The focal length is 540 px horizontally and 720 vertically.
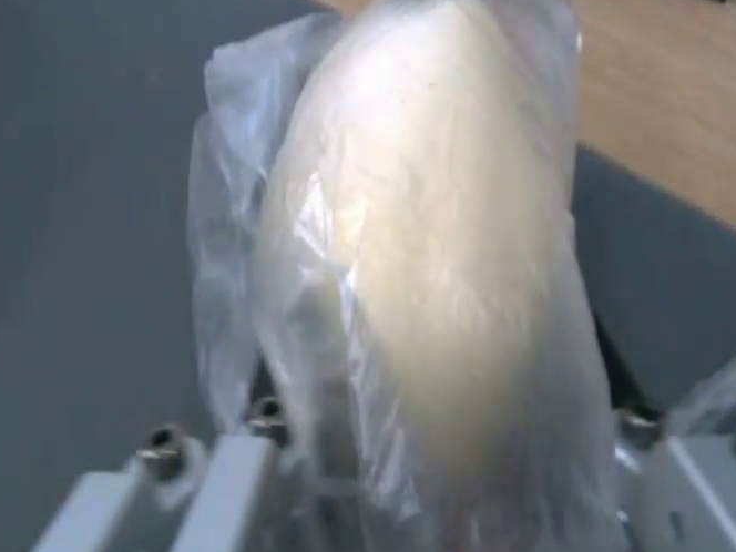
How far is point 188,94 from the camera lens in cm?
18.1

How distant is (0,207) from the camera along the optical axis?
6.03 inches

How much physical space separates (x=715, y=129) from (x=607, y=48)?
45 mm

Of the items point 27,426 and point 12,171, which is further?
point 12,171

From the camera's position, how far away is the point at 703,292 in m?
0.145

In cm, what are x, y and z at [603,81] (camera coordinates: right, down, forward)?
(8.5, -5.3, 19.4)

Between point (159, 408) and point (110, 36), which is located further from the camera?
point (110, 36)

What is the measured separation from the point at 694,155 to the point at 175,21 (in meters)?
0.186

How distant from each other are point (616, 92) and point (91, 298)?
17.7 cm

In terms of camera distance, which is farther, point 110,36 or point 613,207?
point 110,36

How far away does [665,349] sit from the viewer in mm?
135

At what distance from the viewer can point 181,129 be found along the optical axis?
0.565 feet

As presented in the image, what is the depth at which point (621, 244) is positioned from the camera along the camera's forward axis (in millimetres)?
153

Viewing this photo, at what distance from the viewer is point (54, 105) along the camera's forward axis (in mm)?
176

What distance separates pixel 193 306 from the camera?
0.434 ft

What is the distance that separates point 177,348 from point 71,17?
130 mm

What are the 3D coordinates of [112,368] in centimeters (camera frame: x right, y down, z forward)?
(-6.1, 1.7, 12.7)
